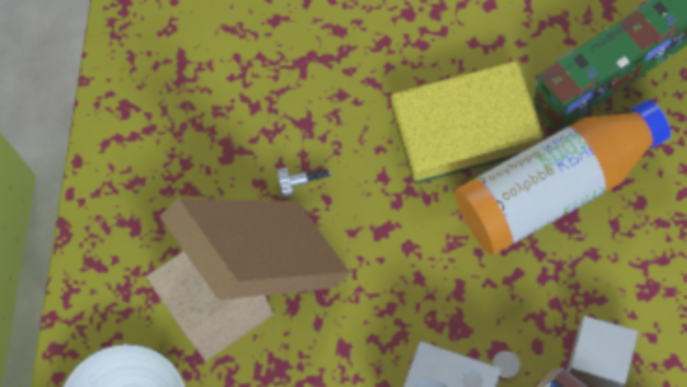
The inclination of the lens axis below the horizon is 70 degrees.
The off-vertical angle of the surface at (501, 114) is 90 degrees.
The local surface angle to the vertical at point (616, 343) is 90 degrees.
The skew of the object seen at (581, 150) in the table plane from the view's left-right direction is 29 degrees.
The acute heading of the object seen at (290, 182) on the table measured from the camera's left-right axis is 12 degrees.
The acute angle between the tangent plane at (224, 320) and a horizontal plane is 89 degrees.
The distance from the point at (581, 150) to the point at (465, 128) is 3.2 inches.
